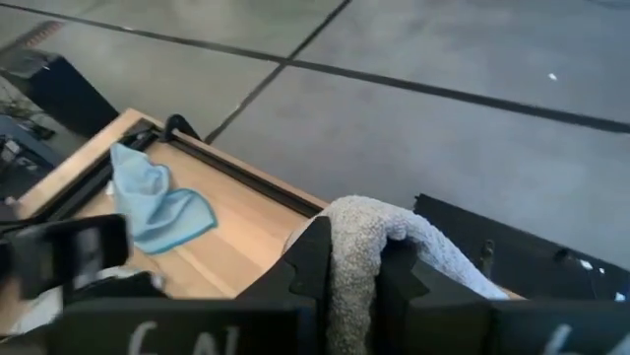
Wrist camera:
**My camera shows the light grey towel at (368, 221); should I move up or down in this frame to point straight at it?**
Up.

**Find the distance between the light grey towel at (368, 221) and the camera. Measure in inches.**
3.4 inches.

